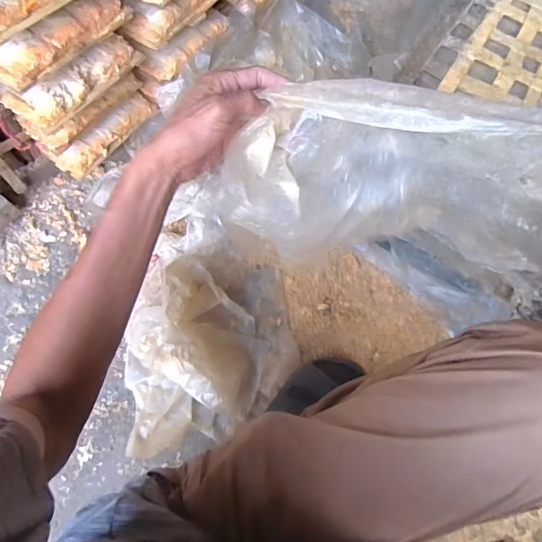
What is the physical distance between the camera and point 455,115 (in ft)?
1.097

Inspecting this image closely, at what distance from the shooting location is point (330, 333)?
80.9 centimetres

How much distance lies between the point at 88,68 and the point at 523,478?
2.473 feet

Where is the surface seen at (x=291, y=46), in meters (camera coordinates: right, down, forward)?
(0.046, -0.504, 0.903)

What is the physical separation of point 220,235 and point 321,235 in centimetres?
33.8

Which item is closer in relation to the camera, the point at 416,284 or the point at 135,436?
the point at 135,436

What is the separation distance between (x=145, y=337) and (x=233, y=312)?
164mm

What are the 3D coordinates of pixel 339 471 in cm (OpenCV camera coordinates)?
(5.9, 17.2, 39.9)

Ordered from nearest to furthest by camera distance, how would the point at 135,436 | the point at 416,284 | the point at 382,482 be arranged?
the point at 382,482, the point at 135,436, the point at 416,284

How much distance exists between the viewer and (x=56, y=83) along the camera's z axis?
63.8cm

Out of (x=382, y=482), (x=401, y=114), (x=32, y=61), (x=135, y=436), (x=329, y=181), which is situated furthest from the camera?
(x=135, y=436)

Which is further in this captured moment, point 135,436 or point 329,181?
point 135,436

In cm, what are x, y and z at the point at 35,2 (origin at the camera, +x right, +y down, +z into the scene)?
(-30.3, -34.6, 50.7)

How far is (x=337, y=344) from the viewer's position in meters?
0.803

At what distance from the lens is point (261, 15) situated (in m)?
0.847

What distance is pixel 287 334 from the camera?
2.660 feet

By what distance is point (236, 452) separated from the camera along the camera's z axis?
0.424 m

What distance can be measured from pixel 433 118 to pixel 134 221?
0.280 metres

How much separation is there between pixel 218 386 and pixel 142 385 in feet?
0.457

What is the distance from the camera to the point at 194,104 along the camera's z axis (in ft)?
1.255

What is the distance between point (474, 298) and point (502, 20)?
48.5cm

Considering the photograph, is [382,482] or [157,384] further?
[157,384]

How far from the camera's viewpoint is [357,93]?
372 millimetres
